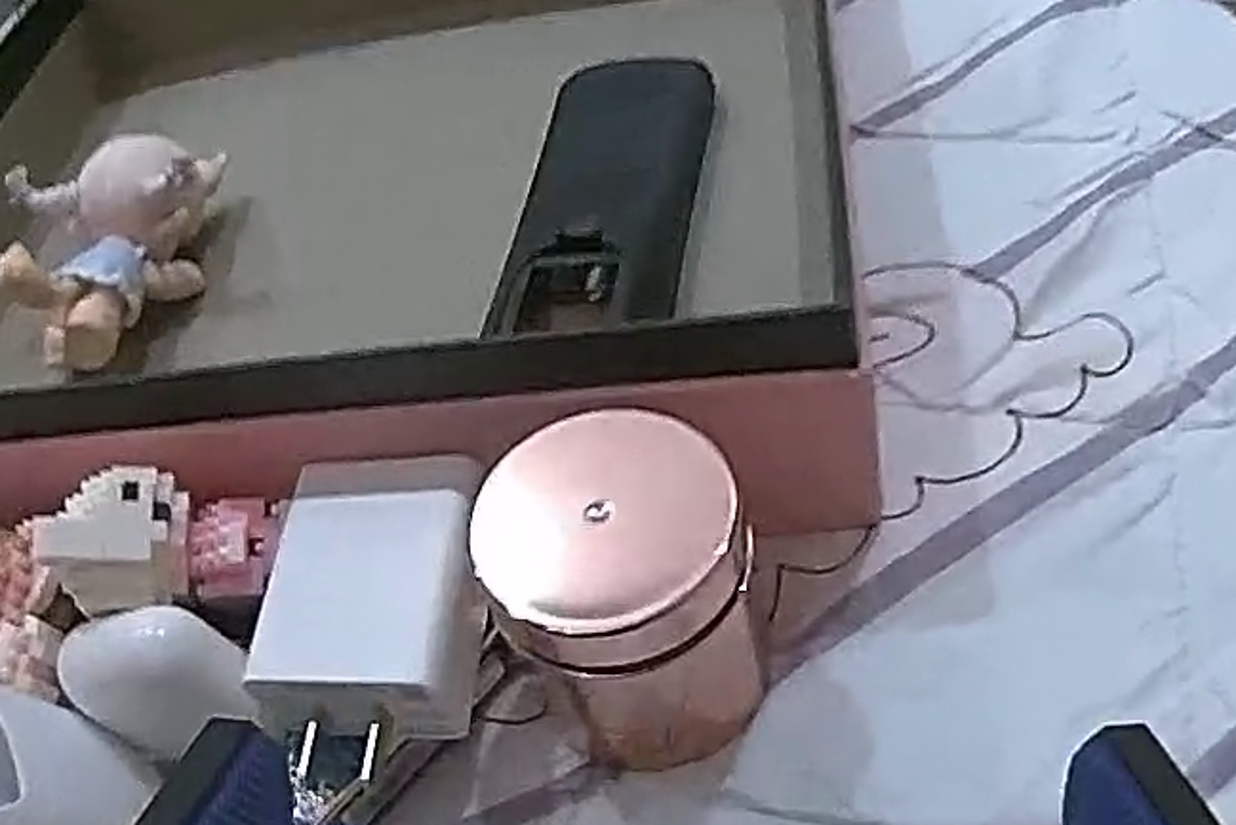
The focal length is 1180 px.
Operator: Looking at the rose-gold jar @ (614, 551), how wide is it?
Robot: 3.9 cm
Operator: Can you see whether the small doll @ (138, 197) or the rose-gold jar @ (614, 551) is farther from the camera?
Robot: the small doll
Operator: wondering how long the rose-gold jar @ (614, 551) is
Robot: 6.1 cm
